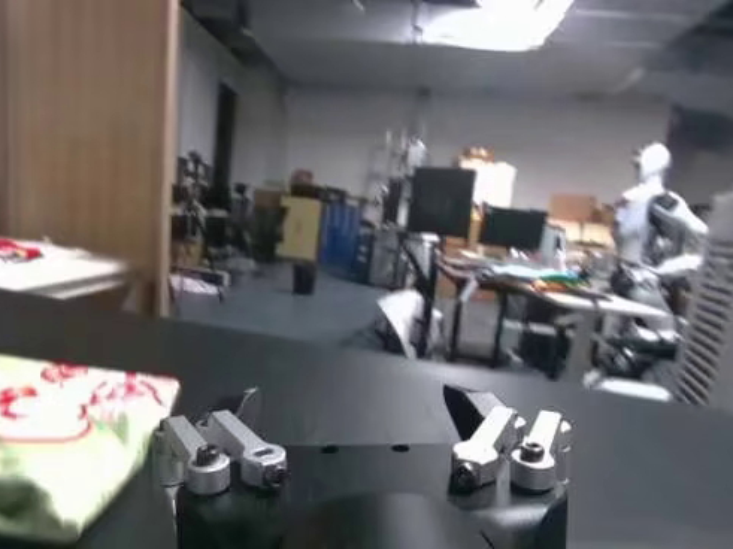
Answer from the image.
The z-distance from the camera to the spot at column 554, row 52 is six hundred thirty-three centimetres.
As the crow flies, the spot at column 275, row 118 to the spot at column 457, row 269 is six hundred forty-one centimetres.
From the lens, the spot at column 457, row 269 is about two hundred fifty-one centimetres away.
From the look of it, the spot at column 132, row 264 is one hundred twenty-eight centimetres from the camera.
